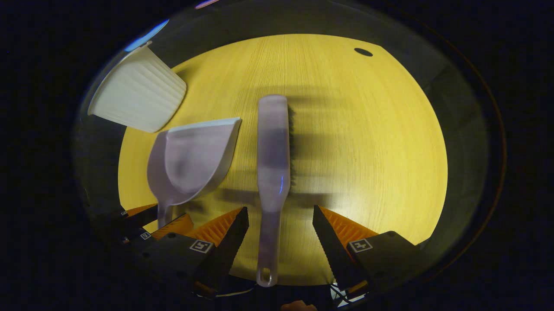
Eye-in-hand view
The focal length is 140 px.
Q: Depth check: which is nearer the camera, the surface at 248,125 or the surface at 355,153?
A: the surface at 355,153
Q: Please report the distance between the lens and the surface at 358,119.
A: 15.1 cm
Q: distance camera the surface at 302,108
A: 16.4 cm
Q: How far does the surface at 339,204 lie from the point of view of this shot?
A: 14.4 cm
Q: what's the real distance the surface at 358,119 to the surface at 355,153
A: 5.4 cm
Q: Tell me how far into the scene the surface at 343,98 sits, measured from the camera.
A: 15.7 cm
